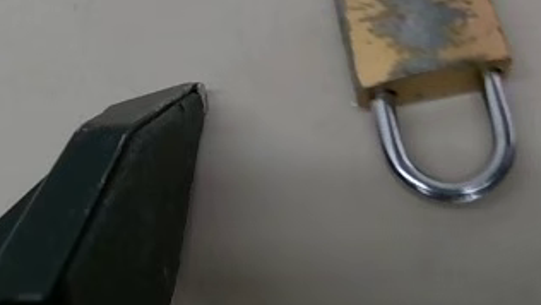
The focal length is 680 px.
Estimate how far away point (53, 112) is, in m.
0.103
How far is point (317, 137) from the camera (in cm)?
10.1
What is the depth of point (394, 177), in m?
0.098
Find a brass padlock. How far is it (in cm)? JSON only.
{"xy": [422, 33], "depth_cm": 10.2}
